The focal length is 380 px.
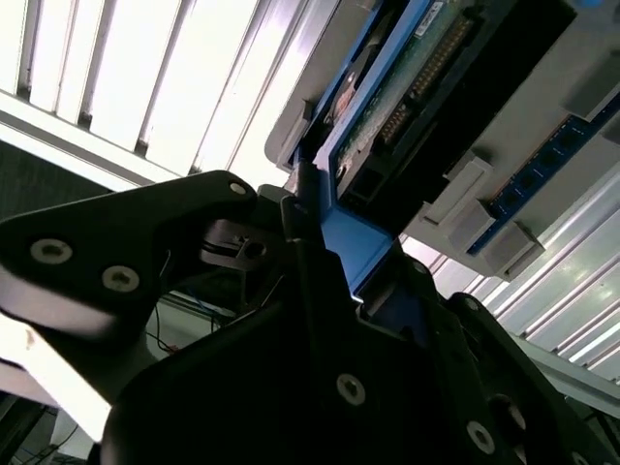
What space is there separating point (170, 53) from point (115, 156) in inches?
3.32

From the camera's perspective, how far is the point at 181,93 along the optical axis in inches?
9.58

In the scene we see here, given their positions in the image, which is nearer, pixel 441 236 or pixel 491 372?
pixel 491 372

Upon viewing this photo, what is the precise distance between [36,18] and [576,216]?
37.7 centimetres

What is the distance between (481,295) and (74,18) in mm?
347

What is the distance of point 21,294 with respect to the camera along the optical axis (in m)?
0.06

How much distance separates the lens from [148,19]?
221 millimetres

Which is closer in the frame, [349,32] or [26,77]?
[349,32]

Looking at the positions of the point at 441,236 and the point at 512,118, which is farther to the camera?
the point at 441,236

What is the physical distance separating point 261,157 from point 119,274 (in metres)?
0.20

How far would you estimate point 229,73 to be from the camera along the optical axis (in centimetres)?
23.6

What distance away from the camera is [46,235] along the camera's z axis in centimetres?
7.0

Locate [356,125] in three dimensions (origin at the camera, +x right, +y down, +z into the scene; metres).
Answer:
(0.018, -0.039, 0.141)

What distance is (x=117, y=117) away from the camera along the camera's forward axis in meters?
0.25

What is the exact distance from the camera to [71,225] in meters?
0.07

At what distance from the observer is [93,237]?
0.07 m

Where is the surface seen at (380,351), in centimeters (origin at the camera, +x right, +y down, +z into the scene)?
(1.5, 2.6, 8.3)
